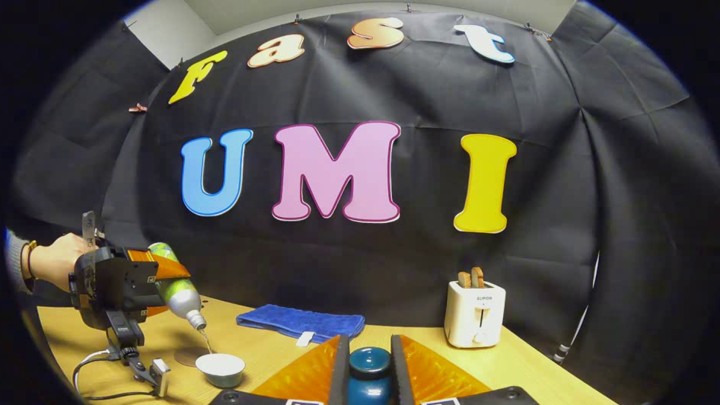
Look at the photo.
What's the depth of the wooden table at (x=533, y=378) in this frame? (in meters) Digits only.
=> 0.238
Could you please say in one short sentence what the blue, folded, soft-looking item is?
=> It is a towel.
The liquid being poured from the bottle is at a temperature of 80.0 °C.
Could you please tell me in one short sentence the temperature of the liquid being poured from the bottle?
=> The liquid is at 80.0 °C.
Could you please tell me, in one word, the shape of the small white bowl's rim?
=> Round
Please identify which of the surface at (x=208, y=212) and the white toaster at (x=475, y=313) is nearest the camera.
=> white toaster at (x=475, y=313)
Say which is more distant from the camera: the surface at (x=466, y=78) or the dark teal teacup lid at (x=369, y=381).
=> surface at (x=466, y=78)
Please report the distance between the lens and the folded blue towel at (x=301, y=322). (in meters) Digits only.
=> 0.617
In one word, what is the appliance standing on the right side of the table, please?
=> Toaster
